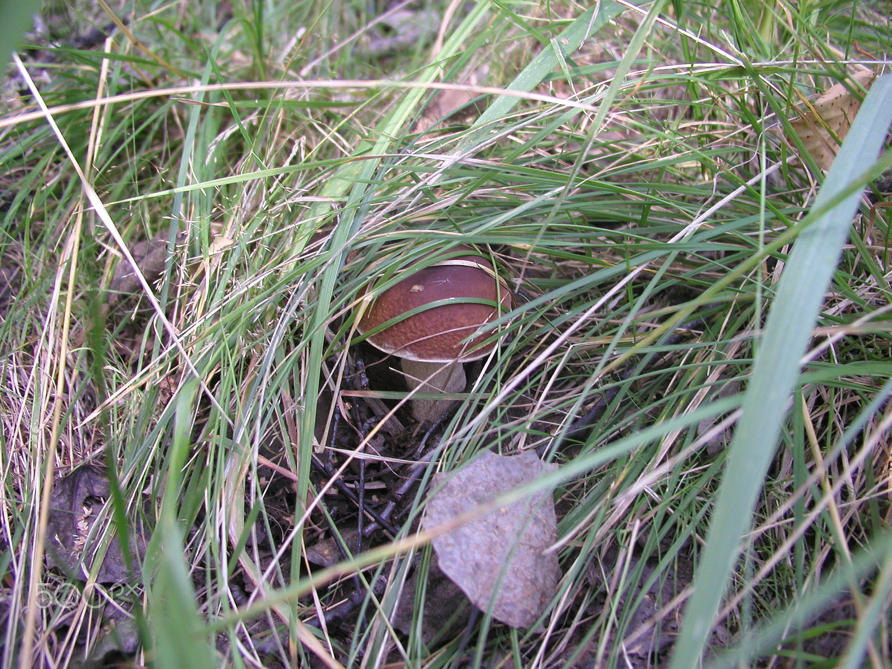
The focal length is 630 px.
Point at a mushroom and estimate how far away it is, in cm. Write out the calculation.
Position in the image: (438, 324)
Opposite edges: (413, 413), (477, 254)
Apparent size = √((477 − 413)² + (413 − 254)²) = 171 px
Physical size ≈ 7.1 cm
Depth = focal length × physical size / apparent size = 630 × 7.1 / 171 = 26.2 cm
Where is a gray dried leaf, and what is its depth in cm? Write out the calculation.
Position in the image: (499, 537)
Opposite edges: (477, 459), (522, 626)
Apparent size = √((522 − 477)² + (626 − 459)²) = 173 px
Physical size ≈ 6.3 cm
Depth = focal length × physical size / apparent size = 630 × 6.3 / 173 = 22.9 cm
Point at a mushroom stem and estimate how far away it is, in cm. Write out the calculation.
Position in the image: (432, 384)
Opposite edges: (419, 422), (442, 362)
Apparent size = √((442 − 419)² + (422 − 362)²) = 64 px
Physical size ≈ 3.0 cm
Depth = focal length × physical size / apparent size = 630 × 3.0 / 64 = 29.5 cm
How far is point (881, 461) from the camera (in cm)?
23.3
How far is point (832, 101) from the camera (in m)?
0.287
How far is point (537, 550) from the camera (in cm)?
23.5
